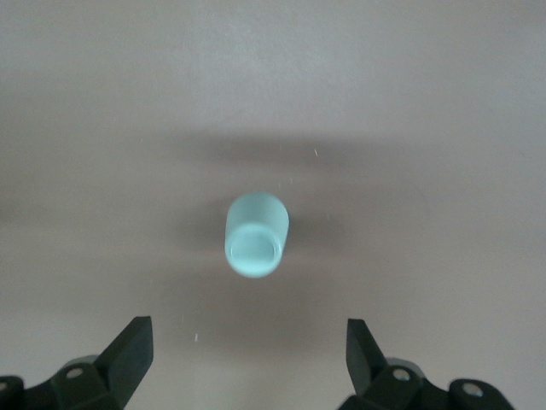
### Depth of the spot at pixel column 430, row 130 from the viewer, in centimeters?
36.3 centimeters

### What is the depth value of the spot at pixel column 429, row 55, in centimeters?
34.0 centimeters

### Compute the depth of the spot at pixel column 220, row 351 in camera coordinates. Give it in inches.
18.2 inches

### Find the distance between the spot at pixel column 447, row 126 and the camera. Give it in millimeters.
362 millimeters

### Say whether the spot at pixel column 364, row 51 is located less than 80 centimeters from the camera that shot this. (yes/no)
yes

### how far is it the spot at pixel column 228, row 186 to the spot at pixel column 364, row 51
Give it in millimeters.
207 millimeters

